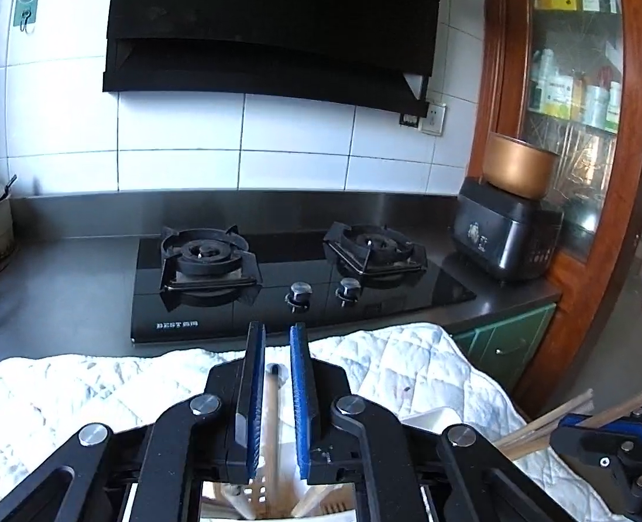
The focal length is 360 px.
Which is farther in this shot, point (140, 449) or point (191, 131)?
point (191, 131)

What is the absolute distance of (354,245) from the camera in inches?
34.32

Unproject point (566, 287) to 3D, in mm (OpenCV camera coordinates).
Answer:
(757, 89, 921)

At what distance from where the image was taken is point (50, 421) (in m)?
0.307

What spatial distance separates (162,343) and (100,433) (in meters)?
0.510

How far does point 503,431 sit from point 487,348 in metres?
0.432

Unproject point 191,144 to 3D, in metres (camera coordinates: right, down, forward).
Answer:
(-0.329, -0.298, 0.849)

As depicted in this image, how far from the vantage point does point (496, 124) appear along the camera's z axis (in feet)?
3.671

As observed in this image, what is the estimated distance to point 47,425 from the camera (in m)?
0.299

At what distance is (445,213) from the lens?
1.256 m

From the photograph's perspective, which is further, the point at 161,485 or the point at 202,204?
the point at 202,204

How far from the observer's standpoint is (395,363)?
1.749ft

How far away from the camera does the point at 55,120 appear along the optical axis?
0.667m

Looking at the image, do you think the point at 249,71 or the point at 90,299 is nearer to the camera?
the point at 90,299

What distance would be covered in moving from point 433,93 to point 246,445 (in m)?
1.215

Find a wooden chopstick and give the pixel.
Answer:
(271,421)

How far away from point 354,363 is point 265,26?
0.740m

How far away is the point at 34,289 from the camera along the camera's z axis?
55.7 centimetres
